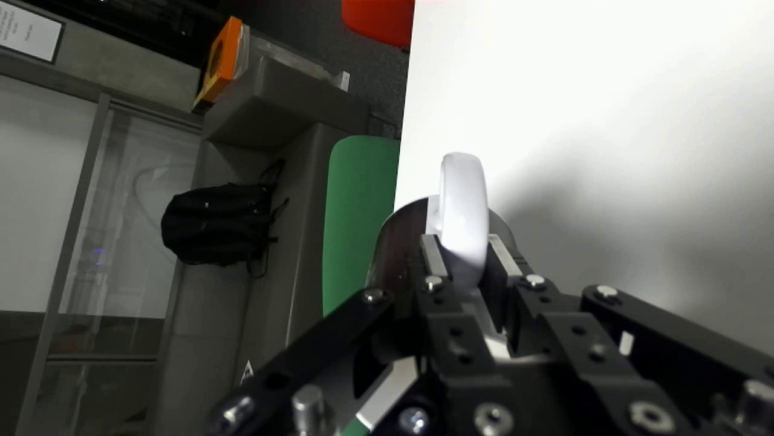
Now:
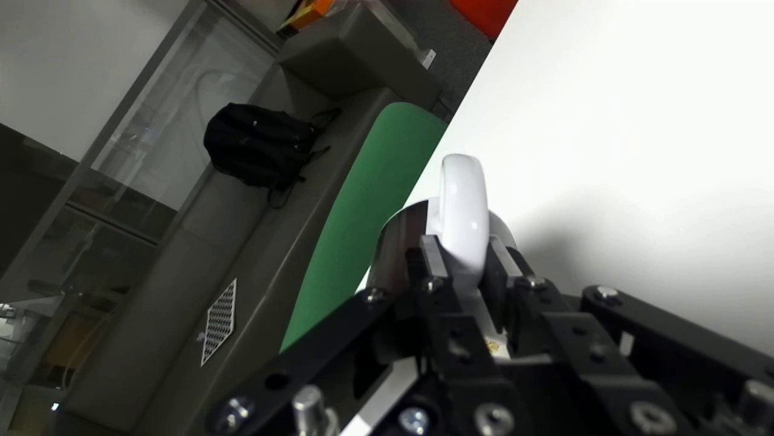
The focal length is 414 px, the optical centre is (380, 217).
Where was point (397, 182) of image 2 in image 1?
[374, 210]
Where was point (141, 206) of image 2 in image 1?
[123, 328]
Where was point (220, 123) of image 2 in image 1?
[173, 218]
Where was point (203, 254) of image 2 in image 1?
[205, 349]
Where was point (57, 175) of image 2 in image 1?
[22, 334]
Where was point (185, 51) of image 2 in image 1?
[110, 162]
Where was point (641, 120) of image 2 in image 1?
[575, 75]
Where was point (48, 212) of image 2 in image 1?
[30, 375]
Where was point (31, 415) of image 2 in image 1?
out of view
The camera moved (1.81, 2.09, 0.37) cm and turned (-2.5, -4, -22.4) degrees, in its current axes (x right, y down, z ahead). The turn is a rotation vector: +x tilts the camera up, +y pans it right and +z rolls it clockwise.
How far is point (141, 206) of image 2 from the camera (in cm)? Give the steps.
Same point in image 1: (123, 328)
Lens distortion: small
Corrected for the turn = (123, 328) rotated by (2.5, 4, 22.4) degrees = (144, 210)
Disparity in y = 210 - 206 = 4 px, too small to triangulate
Depth: about 228.7 cm
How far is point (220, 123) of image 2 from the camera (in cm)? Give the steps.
Same point in image 1: (173, 218)
Lens distortion: small
Corrected for the turn = (173, 218) rotated by (2.5, 4, 22.4) degrees = (224, 129)
Disparity in y = 129 - 123 = 6 px, too small to triangulate
Depth: about 181.2 cm
